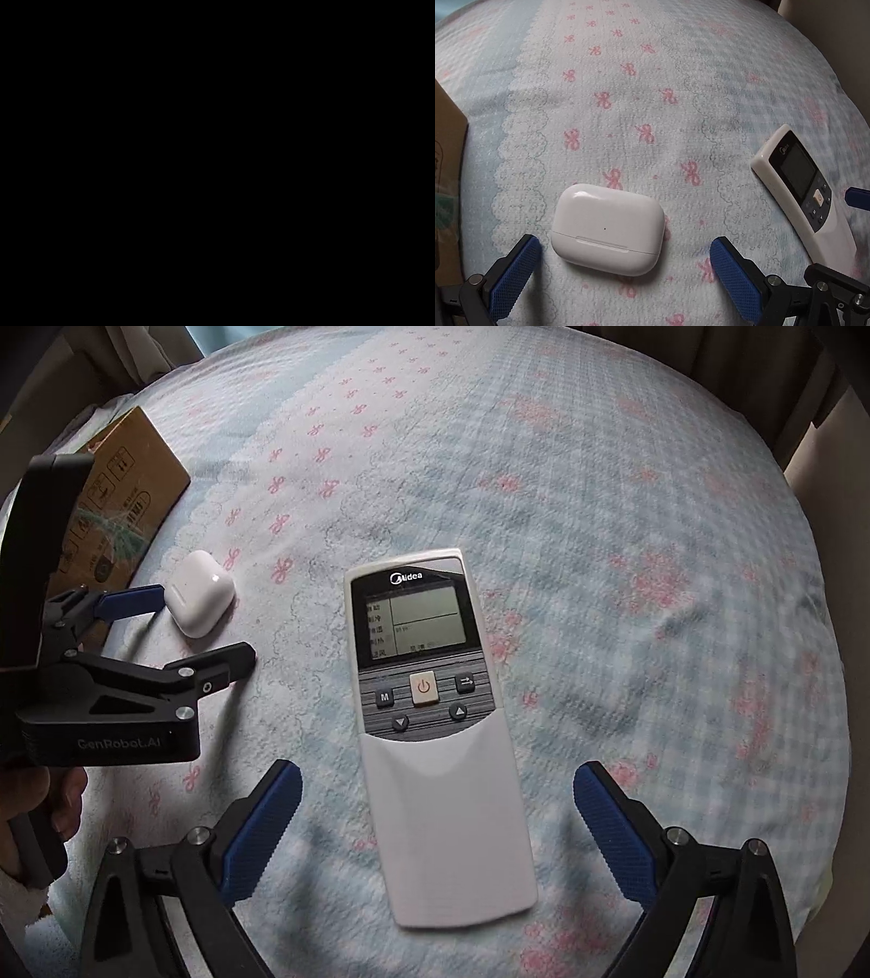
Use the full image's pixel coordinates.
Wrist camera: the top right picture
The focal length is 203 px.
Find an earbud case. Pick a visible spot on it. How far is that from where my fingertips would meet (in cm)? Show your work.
Where the fingertips would meet: at (625, 233), depth ≈ 13.1 cm
Earbud case: at (607, 230), depth ≈ 9.2 cm
Forward = object depth − fingertip depth = 9.2 − 13.1 = -3.9 cm
Right of the fingertips ≈ -0.8 cm
Down from the fingertips ≈ -1.2 cm
Straight-line distance = √(forward² + right² + down²) = √((-3.9)² + (-0.8)² + (-1.2)²) = 4.2 cm
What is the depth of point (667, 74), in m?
0.143
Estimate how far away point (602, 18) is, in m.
0.176
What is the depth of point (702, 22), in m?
0.185
